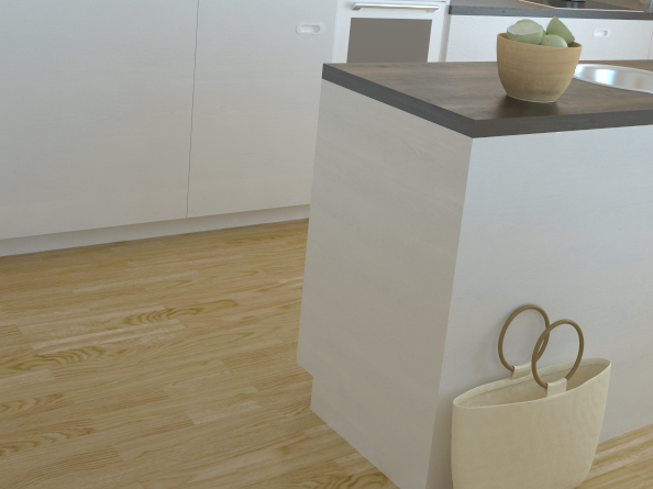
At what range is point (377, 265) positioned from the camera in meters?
2.38

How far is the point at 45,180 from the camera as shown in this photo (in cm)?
347

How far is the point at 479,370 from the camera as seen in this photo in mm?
2295

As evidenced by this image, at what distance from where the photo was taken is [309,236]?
264 centimetres

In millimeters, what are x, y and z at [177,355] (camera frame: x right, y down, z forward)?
(-438, 327, 2979)

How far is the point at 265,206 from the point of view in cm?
400

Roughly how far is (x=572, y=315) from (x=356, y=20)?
1945 mm

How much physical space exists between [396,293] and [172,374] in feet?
2.78

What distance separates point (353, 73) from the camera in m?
2.39

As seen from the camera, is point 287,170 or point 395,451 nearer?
point 395,451

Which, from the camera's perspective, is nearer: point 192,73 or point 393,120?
point 393,120

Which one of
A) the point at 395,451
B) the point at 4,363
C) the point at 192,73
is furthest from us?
the point at 192,73

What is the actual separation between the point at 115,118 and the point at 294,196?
85 centimetres

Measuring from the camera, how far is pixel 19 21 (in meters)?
3.23

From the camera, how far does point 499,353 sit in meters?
2.29

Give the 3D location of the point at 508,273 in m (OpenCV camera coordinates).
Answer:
(0.42, 0.07, 2.23)

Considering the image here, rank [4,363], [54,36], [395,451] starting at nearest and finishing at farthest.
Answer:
[395,451] < [4,363] < [54,36]

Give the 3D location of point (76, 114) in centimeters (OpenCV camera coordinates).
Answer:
(-86, -45, 344)

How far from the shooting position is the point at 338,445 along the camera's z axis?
2.58 meters

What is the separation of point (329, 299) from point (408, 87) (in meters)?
0.63

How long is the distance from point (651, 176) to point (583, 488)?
812mm

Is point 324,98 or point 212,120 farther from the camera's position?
point 212,120

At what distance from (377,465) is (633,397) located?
77cm
